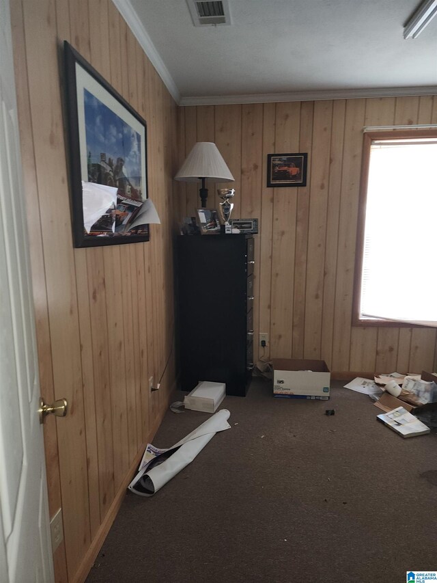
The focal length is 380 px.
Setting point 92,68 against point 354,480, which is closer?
point 92,68

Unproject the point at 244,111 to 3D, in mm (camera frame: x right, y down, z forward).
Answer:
(221, -1514, 3193)

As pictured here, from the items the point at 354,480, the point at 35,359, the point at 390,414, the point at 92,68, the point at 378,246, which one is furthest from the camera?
the point at 378,246

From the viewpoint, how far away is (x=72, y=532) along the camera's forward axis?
4.56ft

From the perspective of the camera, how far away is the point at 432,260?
3213mm

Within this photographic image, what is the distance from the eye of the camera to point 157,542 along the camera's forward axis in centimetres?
164

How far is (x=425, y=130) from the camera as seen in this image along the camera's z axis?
3.05 metres

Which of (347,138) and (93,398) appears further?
(347,138)

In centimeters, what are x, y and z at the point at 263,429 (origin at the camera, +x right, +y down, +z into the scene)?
(31, 93, 256)

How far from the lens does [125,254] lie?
193 cm

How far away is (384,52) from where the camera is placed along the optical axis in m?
2.40

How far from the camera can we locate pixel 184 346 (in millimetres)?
3088

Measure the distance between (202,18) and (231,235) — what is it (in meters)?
1.35

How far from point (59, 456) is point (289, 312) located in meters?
2.45

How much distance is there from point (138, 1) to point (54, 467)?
2.06 meters

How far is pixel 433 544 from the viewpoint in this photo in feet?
5.32

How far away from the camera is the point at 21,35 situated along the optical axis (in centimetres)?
104

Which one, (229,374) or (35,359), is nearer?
(35,359)

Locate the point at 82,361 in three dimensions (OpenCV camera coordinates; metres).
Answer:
(-0.52, 0.27, 1.46)

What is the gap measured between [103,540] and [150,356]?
3.38 feet

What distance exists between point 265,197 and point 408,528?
97.6 inches

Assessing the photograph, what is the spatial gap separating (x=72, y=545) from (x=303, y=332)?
2.47 meters

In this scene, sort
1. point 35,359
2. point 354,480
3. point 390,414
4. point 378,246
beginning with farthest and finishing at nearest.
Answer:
point 378,246, point 390,414, point 354,480, point 35,359
